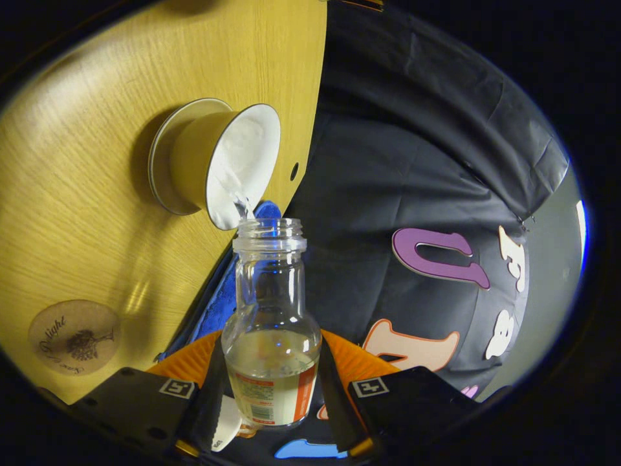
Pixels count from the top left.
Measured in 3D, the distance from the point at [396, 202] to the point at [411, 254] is 16.8 centimeters.
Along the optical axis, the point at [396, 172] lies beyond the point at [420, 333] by 12.0 centimeters.
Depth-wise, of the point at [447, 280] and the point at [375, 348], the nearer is the point at [375, 348].
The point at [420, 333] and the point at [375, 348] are 14.0 centimeters apart.
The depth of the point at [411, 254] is 52.7 centimeters.
